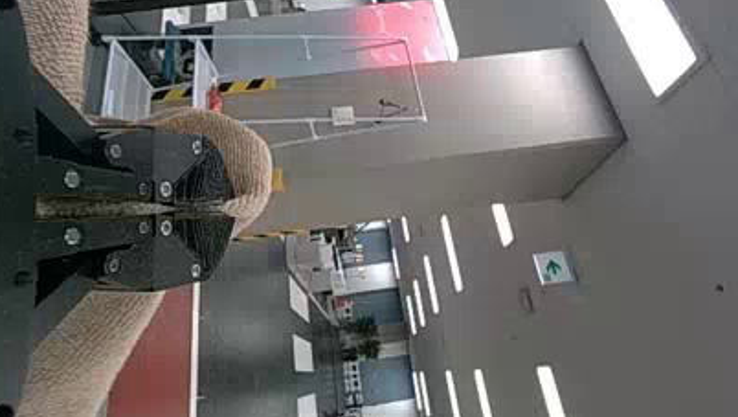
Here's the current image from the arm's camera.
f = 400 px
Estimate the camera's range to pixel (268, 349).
Pixel (268, 349) has a depth from the camera of 4.71 metres.
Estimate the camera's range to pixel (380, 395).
Pixel (380, 395) has a depth from the camera of 13.86 metres.
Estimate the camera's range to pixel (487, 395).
Pixel (487, 395) has a depth from the camera of 5.51 metres.
